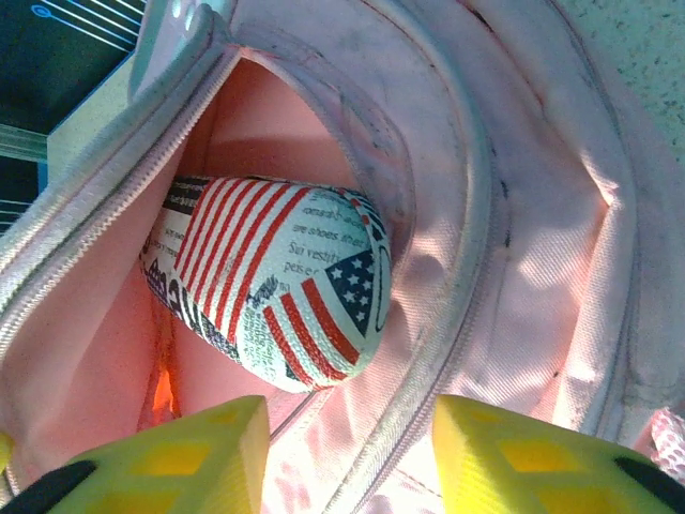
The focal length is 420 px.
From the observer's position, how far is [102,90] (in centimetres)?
55.3

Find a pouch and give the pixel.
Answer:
[284, 283]

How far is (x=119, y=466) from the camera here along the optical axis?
0.205ft

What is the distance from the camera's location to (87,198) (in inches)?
4.09

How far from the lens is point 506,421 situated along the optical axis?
7.6 cm

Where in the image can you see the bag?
(514, 214)

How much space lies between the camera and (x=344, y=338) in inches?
4.59

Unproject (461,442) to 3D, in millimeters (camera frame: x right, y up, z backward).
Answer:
(20, -31, -71)

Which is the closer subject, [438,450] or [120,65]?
[438,450]

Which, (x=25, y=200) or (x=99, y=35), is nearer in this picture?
(x=99, y=35)

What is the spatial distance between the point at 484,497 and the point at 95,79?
703 millimetres

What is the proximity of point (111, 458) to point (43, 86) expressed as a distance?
0.709 meters

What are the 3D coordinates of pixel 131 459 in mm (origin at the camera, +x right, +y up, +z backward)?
(-33, -31, -65)

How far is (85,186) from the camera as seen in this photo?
104mm

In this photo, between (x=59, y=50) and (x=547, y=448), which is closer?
(x=547, y=448)

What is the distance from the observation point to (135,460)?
0.215 feet

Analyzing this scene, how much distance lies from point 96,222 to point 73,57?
22.59 inches

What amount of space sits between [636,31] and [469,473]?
22.5 cm

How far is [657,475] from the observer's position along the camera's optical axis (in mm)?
58
